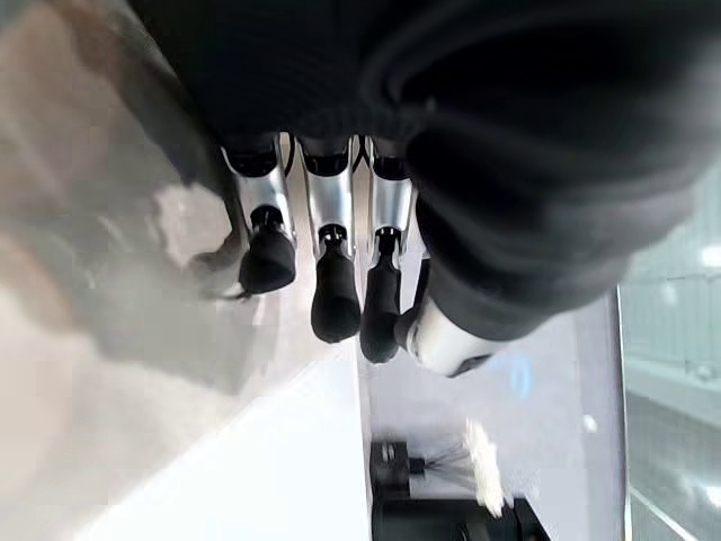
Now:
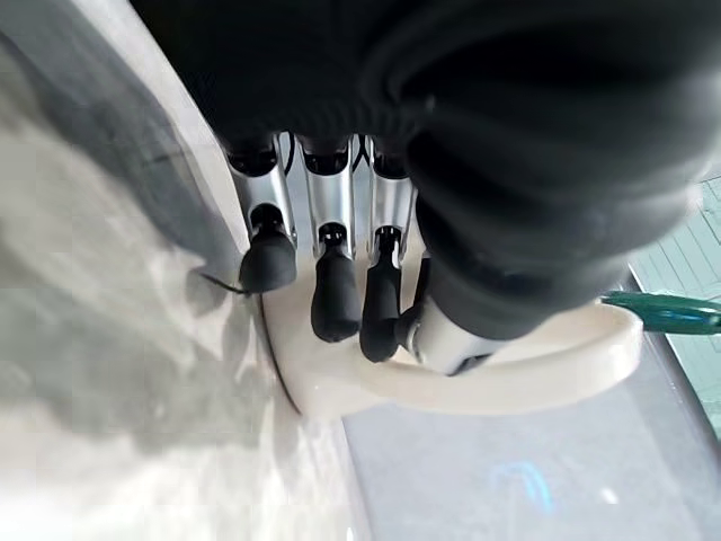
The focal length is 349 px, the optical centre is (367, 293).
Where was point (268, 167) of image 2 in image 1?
on the gripper
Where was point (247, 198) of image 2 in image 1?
on the gripper
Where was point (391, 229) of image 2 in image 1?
on the gripper
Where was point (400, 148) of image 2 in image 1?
on the gripper
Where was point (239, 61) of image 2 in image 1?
on the gripper
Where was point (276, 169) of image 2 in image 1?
on the gripper
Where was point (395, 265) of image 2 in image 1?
on the gripper
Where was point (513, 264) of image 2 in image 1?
on the gripper
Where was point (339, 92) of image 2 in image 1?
on the gripper
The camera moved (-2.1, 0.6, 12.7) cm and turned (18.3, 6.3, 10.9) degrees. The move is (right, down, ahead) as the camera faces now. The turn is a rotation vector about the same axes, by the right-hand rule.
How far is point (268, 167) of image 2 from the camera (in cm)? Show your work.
In image 1: it moves with the camera, so can't triangulate
Estimated depth ~ 12.0 cm
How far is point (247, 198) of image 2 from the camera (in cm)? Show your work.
In image 1: it moves with the camera, so can't triangulate
Estimated depth ~ 12.4 cm
